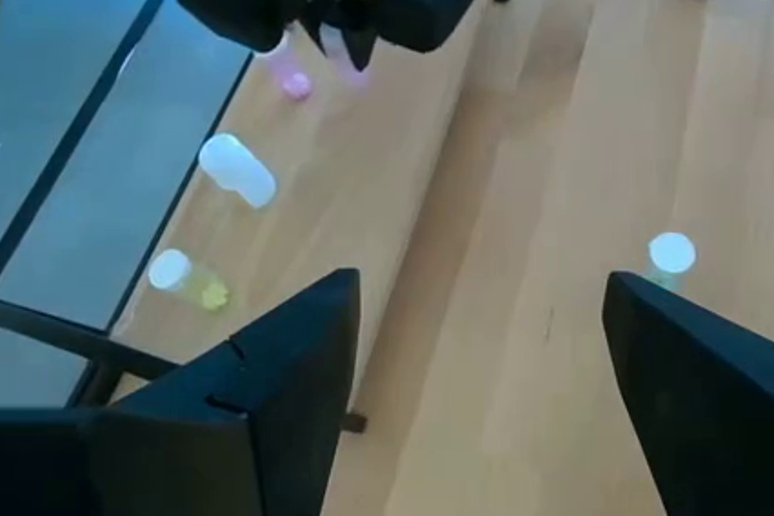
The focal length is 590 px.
Which side edge of the image, left or right, would the white bottle at (238, 169) reach if pushed sideways along the longest route out? right
If the next step is backing off from the white bottle at (238, 169), which way, left or right in the camera image, should the gripper head? right
Which direction, right or left, in the camera's frame, would you tell someone to slide the gripper so it sits level with the yellowish bottle at (186, 278) side to side? left
With image rows numbered from the top starting at zero, is the row number of the white bottle at (238, 169) larger than that of the yellowish bottle at (186, 278)? no
Which half of the picture would contain the yellowish bottle at (186, 278), left or right, after a flip that keeps the top and bottom edges where they are? right
